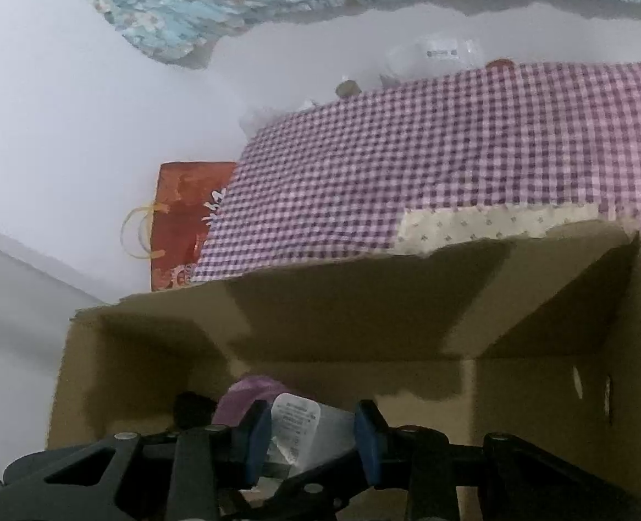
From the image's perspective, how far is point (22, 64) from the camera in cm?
53.2

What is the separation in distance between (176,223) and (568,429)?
26.54 inches

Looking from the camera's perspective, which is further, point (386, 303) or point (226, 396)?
point (226, 396)

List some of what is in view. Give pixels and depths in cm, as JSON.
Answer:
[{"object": "purple-and-white gingham cloth", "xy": [508, 156], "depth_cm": 22.0}, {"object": "red printed paper bag", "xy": [185, 217], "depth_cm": 69.9}, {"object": "printed label", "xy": [306, 432], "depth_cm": 11.6}]

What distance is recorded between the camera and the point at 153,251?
2.154 feet

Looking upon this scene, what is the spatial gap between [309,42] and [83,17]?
47.6cm

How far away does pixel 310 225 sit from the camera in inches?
11.24

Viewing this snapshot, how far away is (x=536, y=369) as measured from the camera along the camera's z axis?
0.523 feet

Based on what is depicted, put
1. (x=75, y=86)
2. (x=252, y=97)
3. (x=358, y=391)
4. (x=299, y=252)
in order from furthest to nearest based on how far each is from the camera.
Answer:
1. (x=252, y=97)
2. (x=75, y=86)
3. (x=299, y=252)
4. (x=358, y=391)

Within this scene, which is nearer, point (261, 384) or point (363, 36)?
point (261, 384)

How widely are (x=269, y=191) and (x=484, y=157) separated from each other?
0.173 m

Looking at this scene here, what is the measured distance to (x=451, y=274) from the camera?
0.111 m

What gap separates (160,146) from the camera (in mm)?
800

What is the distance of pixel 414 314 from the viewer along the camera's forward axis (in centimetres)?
14.0

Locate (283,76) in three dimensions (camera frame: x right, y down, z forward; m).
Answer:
(-0.082, -0.420, 0.859)

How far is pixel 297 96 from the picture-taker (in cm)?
91.1

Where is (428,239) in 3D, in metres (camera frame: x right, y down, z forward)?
(0.061, -0.013, 0.226)

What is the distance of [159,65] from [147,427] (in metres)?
0.803
